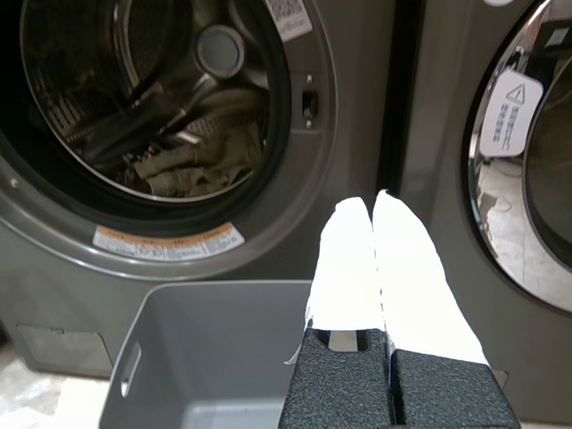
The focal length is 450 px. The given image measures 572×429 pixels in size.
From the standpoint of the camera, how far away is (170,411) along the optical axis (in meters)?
0.755

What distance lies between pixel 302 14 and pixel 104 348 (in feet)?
2.205

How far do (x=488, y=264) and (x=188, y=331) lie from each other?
0.488m

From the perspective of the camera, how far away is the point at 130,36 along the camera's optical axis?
1091 millimetres

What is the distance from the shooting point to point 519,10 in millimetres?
441

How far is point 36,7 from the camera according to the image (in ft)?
2.408

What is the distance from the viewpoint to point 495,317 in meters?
0.659

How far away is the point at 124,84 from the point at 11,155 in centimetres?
50.3

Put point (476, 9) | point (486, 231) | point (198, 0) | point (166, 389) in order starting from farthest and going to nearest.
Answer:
point (198, 0), point (166, 389), point (486, 231), point (476, 9)

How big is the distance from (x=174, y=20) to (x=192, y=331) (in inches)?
27.95

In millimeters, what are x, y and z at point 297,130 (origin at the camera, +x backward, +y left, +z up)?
(-623, -17, 116)

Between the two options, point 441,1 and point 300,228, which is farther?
point 300,228

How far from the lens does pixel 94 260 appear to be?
0.747 metres

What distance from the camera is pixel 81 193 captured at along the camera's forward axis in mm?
738

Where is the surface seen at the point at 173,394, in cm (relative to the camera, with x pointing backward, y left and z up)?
(-77.4, 19.0, -30.6)

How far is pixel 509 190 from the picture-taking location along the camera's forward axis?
21.11 inches

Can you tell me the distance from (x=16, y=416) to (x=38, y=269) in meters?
0.309

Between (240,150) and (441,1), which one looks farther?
(240,150)

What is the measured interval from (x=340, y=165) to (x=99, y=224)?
40.2 cm

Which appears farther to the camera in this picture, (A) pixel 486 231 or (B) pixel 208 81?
(B) pixel 208 81

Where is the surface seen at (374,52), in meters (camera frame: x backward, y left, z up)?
(-0.529, -0.106, 0.193)

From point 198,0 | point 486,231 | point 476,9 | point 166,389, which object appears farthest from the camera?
point 198,0

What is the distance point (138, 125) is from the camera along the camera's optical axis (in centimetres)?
108.0
